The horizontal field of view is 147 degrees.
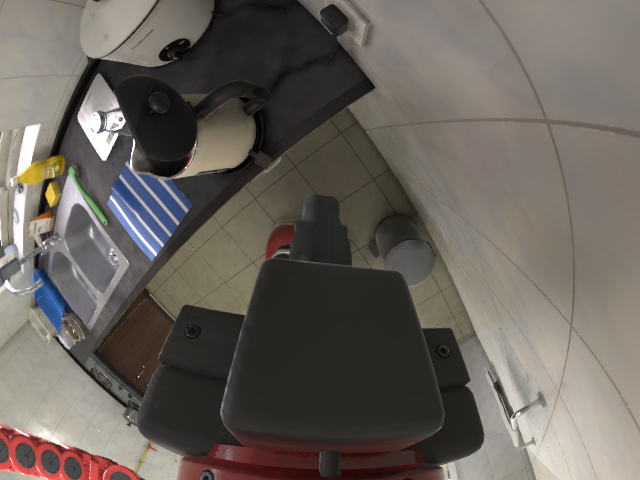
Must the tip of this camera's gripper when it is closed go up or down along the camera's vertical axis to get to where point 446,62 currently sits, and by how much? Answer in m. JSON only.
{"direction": "up", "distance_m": 0.121}

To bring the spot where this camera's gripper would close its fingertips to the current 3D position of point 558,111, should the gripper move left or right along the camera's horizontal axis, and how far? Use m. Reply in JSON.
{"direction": "right", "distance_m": 0.123}

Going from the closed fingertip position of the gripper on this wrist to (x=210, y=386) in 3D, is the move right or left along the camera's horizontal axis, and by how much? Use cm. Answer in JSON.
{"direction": "left", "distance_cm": 2.4}

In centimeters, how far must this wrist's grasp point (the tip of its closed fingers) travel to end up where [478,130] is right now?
16.2

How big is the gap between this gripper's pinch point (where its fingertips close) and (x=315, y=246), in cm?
6.1

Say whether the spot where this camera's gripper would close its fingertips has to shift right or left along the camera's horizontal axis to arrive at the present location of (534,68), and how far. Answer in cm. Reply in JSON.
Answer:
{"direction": "right", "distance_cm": 10.9}

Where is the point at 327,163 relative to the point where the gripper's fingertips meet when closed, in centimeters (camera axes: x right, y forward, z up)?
(3.9, 109.9, 37.9)

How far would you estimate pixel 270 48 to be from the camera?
38.5cm

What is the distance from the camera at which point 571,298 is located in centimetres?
13.7

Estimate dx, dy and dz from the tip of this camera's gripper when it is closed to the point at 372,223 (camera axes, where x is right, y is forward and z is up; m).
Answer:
(0.296, 1.217, 0.070)

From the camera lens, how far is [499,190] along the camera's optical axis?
208 mm

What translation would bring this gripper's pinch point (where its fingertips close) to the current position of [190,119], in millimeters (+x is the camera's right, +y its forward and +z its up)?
(-152, 73, 118)

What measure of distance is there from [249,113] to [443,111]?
320 mm

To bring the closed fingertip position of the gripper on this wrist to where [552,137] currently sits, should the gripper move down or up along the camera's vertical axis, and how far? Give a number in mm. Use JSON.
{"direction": "up", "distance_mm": 37}

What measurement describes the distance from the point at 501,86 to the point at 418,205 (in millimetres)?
1023

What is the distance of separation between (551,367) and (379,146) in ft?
3.426

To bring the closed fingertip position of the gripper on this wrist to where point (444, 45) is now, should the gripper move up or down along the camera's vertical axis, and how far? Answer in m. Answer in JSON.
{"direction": "up", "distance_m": 0.124}

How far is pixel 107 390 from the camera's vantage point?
4.166 feet

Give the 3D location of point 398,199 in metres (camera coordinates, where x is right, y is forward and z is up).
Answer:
(0.432, 1.312, 0.223)

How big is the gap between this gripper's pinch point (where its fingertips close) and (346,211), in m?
1.217
